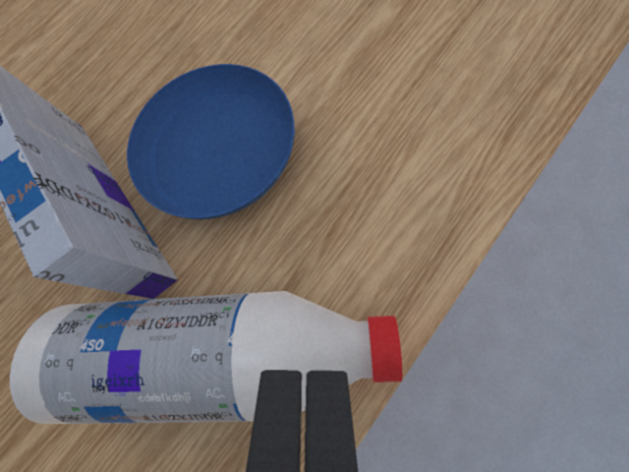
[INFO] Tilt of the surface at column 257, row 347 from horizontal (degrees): 6
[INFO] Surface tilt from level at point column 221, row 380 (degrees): 17
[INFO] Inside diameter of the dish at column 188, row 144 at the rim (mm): 112
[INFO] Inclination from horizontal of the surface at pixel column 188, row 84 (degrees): 69
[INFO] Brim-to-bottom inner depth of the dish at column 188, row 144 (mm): 18
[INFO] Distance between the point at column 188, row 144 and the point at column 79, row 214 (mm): 99
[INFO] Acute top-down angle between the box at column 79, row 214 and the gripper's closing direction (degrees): 51
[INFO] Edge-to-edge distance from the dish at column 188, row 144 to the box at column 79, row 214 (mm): 16
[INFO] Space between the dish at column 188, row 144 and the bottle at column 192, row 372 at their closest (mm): 49
